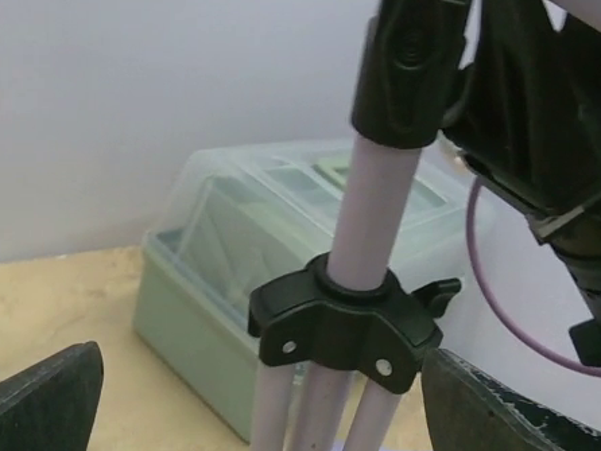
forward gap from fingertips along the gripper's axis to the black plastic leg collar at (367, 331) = 1.1 inches
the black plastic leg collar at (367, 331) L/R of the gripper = Right
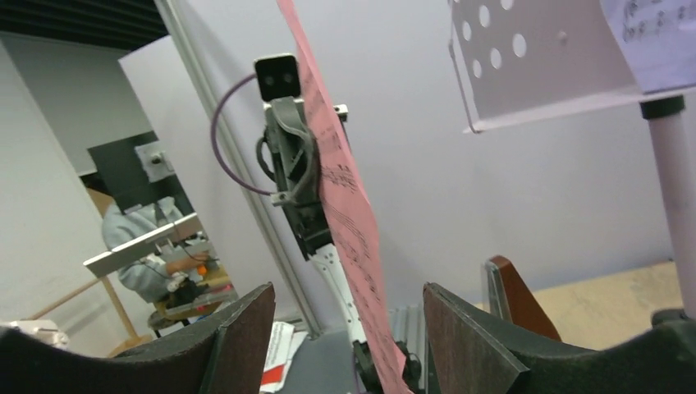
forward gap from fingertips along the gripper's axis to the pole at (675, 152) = 4.7 inches
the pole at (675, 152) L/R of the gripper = Right
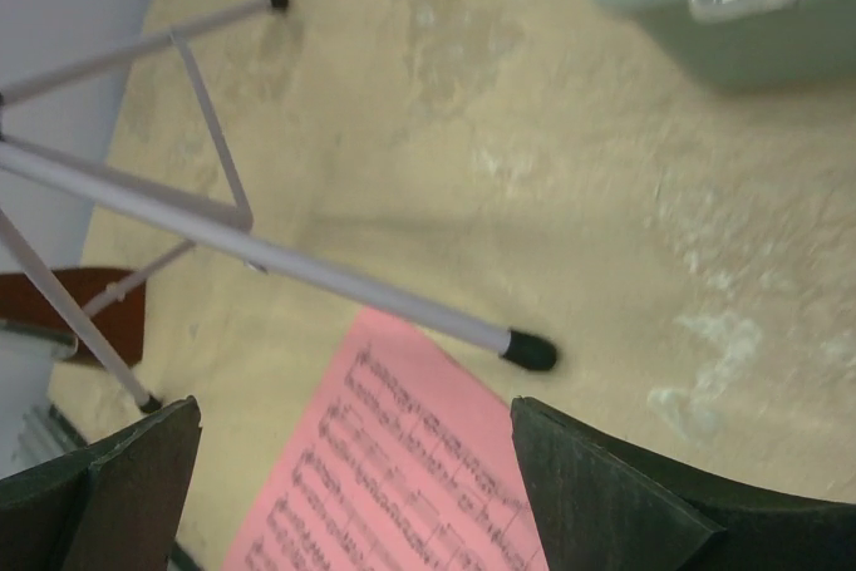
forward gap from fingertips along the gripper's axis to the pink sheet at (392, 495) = 3.0 inches
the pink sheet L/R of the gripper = Right
